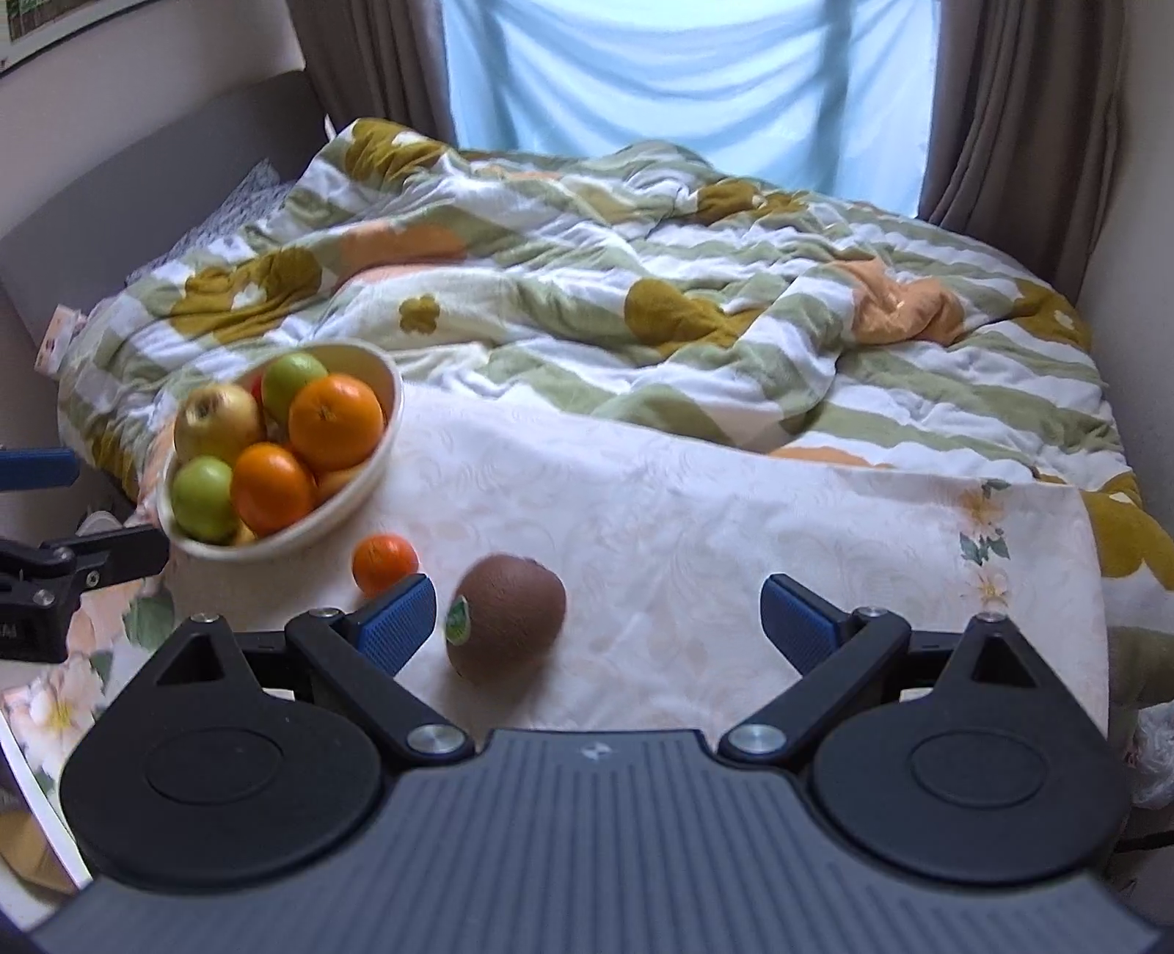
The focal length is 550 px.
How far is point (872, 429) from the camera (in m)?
0.569
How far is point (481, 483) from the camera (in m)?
0.317
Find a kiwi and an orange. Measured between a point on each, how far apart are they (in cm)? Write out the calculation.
Kiwi: pixel (507, 610), depth ≈ 22.1 cm
Orange: pixel (336, 415), depth ≈ 27.5 cm
Offset across the image ≈ 13.5 cm
Depth offset = 27.5 - 22.1 = 5.4 cm
Total distance = √(offset across the image² + depth offset²) = √(13.5² + 5.4²) = 14.5 cm
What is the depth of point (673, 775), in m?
0.049
